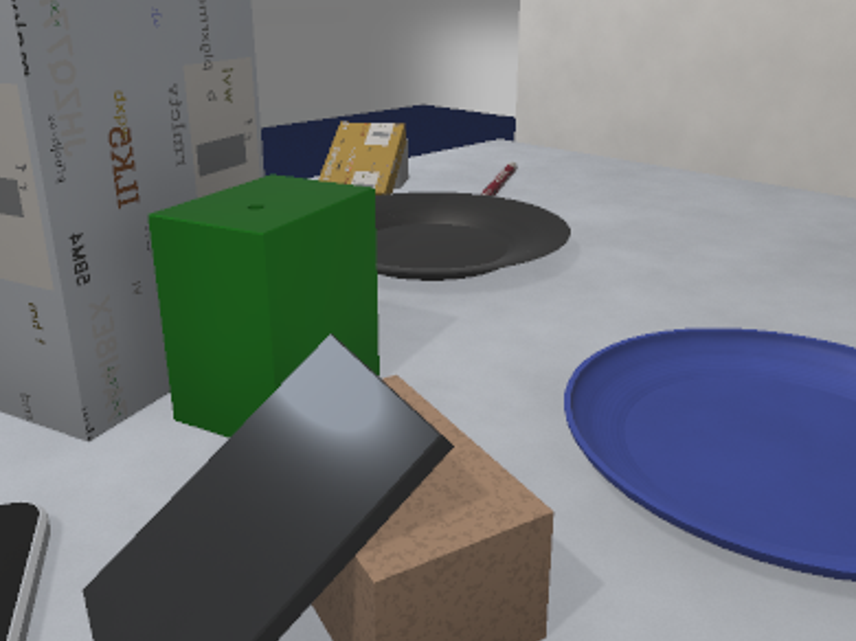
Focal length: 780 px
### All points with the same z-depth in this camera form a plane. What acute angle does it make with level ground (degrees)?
66

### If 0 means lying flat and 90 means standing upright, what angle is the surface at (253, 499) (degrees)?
38

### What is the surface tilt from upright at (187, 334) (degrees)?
0

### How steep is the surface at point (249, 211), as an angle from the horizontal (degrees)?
1

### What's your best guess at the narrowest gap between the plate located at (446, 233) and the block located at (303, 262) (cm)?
7

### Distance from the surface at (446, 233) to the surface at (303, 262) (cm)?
23

